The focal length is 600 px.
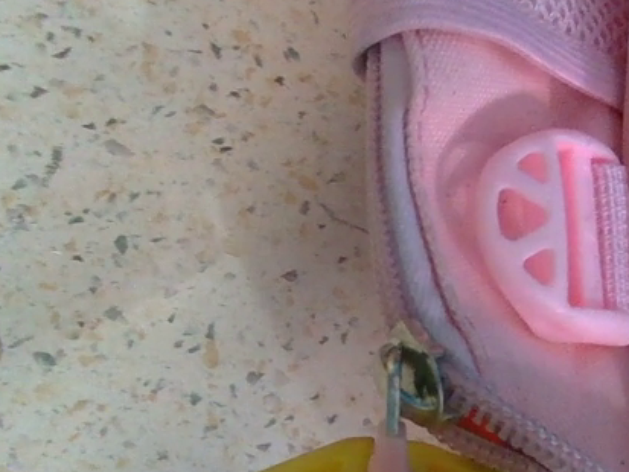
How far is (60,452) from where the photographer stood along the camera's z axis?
0.118 m

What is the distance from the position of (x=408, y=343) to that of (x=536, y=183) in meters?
0.036

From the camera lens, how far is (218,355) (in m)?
0.129

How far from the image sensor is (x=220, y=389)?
12.9 cm

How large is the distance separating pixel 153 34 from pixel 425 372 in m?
0.089

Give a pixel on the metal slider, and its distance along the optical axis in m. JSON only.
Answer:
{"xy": [415, 382], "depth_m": 0.079}

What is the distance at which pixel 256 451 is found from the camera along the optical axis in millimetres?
131

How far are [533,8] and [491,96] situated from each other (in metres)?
0.020

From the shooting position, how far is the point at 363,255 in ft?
0.460

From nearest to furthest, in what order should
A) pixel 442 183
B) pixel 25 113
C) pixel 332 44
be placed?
pixel 442 183
pixel 25 113
pixel 332 44

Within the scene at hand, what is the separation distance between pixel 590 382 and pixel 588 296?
14 millimetres

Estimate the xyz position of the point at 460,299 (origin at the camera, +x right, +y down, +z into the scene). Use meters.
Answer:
(0.022, 0.010, 0.087)

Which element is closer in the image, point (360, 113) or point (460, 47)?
point (460, 47)

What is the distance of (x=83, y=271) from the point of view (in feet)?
0.393

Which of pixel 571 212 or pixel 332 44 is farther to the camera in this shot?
pixel 332 44

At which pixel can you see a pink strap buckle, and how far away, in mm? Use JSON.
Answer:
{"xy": [564, 235], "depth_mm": 94}

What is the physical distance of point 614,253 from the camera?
97 mm

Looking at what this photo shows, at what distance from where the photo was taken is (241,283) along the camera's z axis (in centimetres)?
13.0

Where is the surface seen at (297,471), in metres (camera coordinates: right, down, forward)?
(-0.002, 0.031, 0.078)
